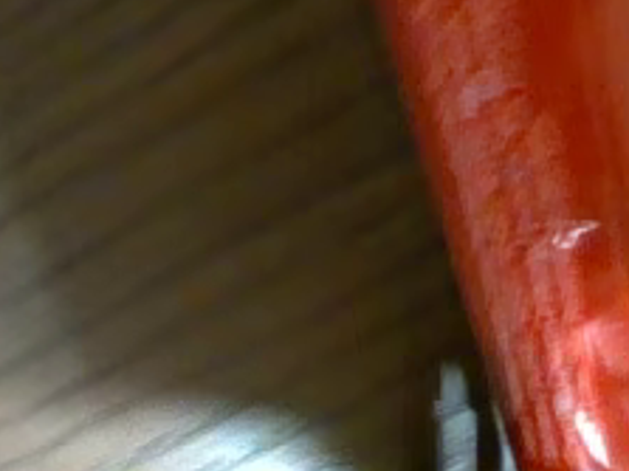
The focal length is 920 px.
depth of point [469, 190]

Estimated at 71 mm.

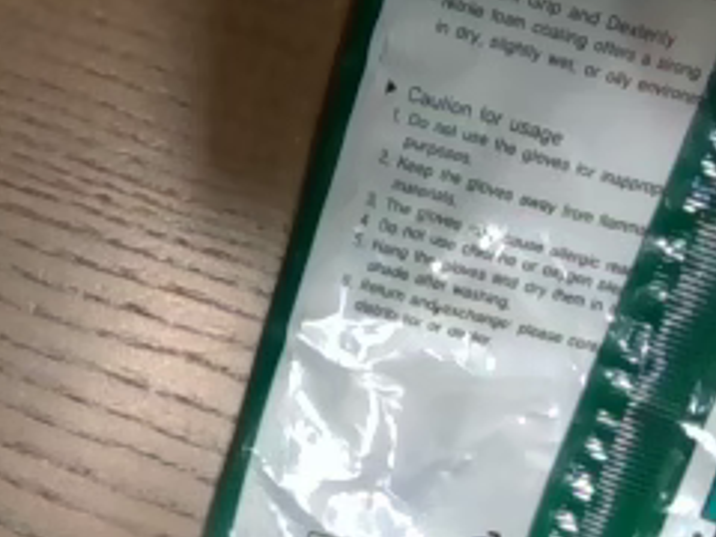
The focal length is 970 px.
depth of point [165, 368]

Estimated at 176 mm.

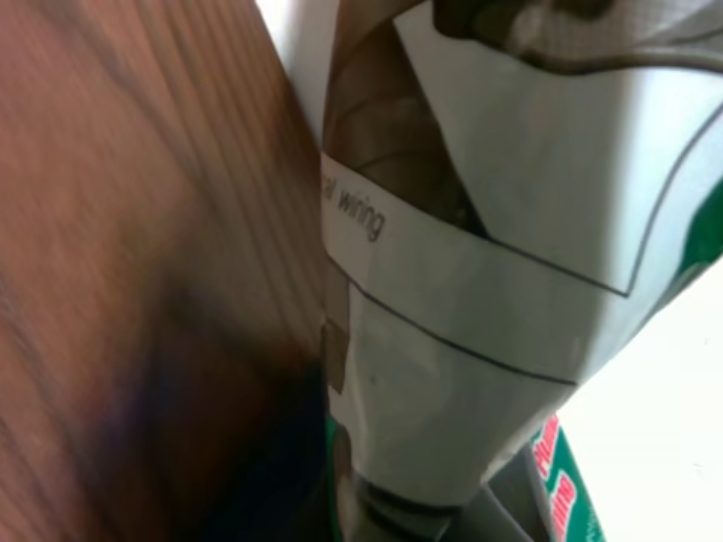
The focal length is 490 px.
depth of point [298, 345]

Estimated at 213 mm.

